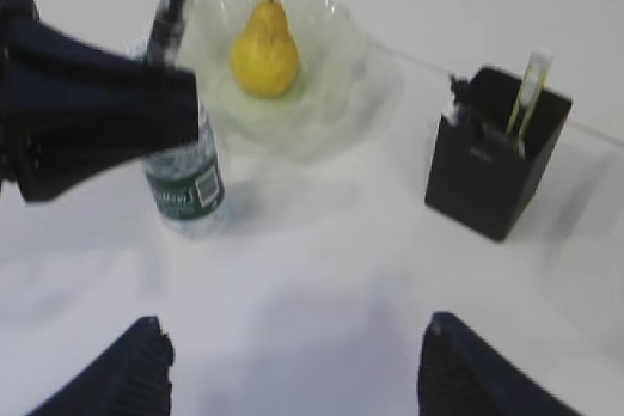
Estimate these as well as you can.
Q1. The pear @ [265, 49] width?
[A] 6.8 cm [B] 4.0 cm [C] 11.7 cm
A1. [A]

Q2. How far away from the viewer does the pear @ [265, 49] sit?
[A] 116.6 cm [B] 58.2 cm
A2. [B]

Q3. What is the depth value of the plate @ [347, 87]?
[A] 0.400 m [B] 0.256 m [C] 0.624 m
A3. [C]

